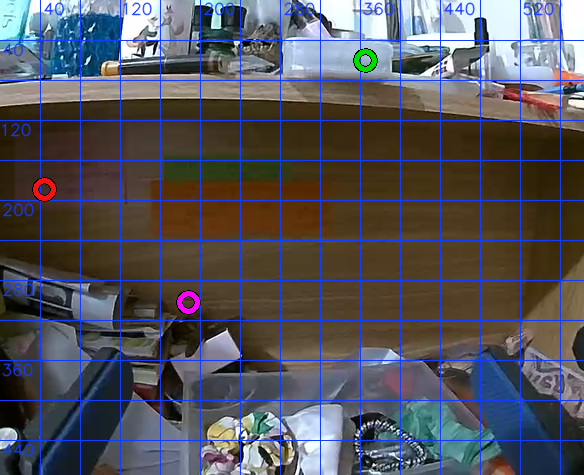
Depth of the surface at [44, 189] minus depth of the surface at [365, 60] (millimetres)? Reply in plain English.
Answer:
The surface at [44, 189] is 192 mm farther back.
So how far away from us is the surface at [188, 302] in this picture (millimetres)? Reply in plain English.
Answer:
About 473 mm from the camera.
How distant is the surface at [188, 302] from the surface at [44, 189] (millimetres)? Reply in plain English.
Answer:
Around 221 mm.
